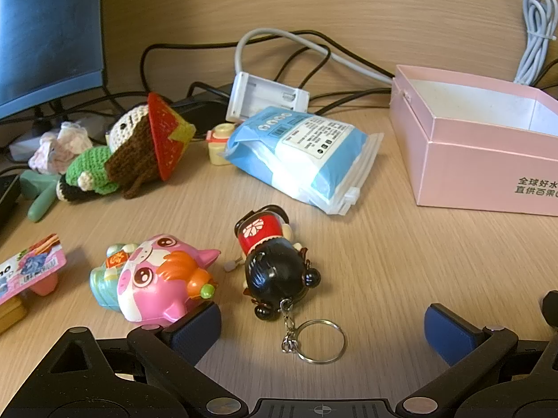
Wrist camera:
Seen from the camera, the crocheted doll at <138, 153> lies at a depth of 210 mm.
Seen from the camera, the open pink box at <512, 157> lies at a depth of 200 mm.
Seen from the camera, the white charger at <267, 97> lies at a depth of 296 mm.
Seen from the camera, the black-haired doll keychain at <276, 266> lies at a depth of 143 mm.
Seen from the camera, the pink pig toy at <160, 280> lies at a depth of 122 mm.
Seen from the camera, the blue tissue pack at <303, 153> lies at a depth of 215 mm.
